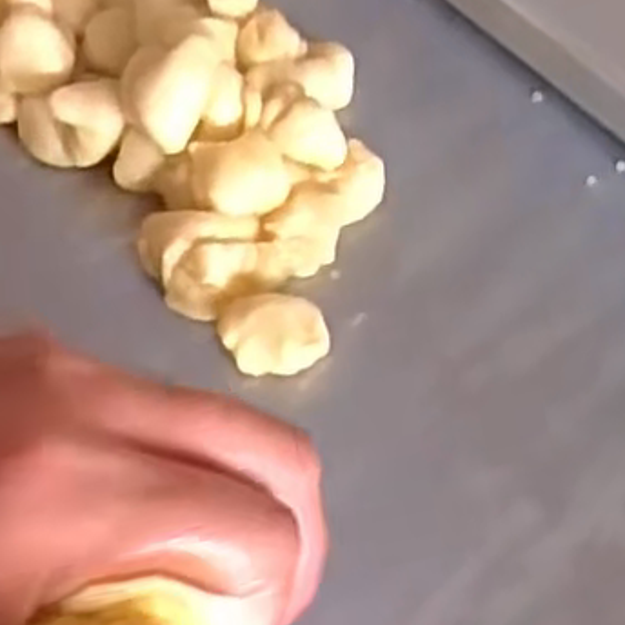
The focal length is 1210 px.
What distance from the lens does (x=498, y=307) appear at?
1.082 feet

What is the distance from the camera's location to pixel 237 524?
227 mm

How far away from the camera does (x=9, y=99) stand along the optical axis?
34.5 centimetres

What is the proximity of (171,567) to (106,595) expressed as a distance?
0.50 inches

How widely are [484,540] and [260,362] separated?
0.072 meters

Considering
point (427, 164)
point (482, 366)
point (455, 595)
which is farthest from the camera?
point (427, 164)

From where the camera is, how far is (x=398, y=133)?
0.359 metres

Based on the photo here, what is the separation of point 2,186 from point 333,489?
0.134m

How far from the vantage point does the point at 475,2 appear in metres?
0.364

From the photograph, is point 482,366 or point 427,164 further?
point 427,164

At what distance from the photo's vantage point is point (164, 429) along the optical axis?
0.235m

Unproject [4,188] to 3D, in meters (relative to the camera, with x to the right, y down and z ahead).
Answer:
(-0.088, -0.036, 0.350)

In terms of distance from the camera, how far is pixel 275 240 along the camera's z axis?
32.5cm

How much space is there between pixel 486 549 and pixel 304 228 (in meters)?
0.098

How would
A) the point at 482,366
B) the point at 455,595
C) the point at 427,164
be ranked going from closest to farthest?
the point at 455,595, the point at 482,366, the point at 427,164

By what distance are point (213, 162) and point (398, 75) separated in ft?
0.253

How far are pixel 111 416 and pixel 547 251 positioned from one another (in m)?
0.154

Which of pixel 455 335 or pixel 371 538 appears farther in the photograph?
pixel 455 335

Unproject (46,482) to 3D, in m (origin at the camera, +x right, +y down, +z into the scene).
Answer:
(-0.046, 0.030, 0.212)

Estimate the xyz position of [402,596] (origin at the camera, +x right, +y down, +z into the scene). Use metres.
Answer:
(0.021, 0.067, 0.284)

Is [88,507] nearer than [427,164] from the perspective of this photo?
Yes

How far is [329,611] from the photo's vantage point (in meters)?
0.281

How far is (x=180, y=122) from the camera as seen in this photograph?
321 millimetres
